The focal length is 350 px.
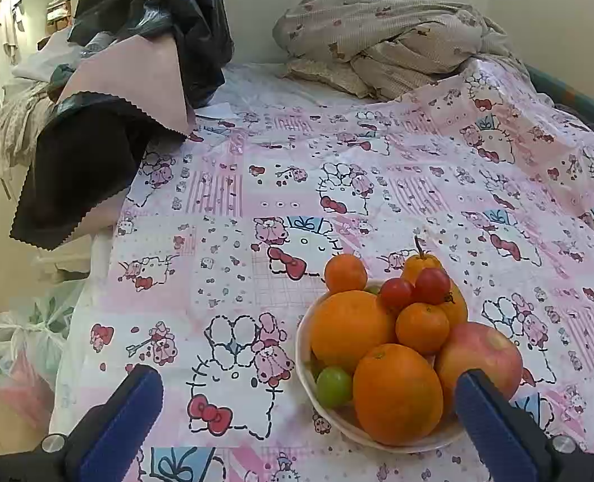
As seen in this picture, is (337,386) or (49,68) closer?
(337,386)

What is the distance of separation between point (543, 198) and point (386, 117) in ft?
1.482

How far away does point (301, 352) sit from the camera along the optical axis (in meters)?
0.302

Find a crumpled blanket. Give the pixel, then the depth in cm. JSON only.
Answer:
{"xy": [390, 40], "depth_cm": 91.6}

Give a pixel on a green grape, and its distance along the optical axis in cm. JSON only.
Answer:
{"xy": [334, 386], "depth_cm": 26.0}

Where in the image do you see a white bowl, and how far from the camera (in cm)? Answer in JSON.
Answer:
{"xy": [409, 449], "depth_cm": 22.6}

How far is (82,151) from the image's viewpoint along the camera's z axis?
1.276ft

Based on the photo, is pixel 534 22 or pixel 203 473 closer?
pixel 203 473

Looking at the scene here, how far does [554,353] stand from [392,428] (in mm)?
275

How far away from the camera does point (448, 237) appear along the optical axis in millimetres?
484

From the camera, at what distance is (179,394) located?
273mm

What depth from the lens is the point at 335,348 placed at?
0.277 metres

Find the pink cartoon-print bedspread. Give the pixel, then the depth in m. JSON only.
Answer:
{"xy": [362, 192], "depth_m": 0.565}

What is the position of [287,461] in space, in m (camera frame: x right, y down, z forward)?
(-0.009, 0.175, 0.236)

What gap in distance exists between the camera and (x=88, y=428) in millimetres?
68

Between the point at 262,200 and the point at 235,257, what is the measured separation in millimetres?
137

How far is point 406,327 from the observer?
26.2 cm

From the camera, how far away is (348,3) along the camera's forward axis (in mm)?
1004

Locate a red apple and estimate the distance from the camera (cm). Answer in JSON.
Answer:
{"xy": [480, 360], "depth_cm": 22.6}

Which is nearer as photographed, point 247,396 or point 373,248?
point 247,396

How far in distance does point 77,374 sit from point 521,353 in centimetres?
49.5

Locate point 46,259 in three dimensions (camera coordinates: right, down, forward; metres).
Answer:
(-0.770, 0.039, 0.858)
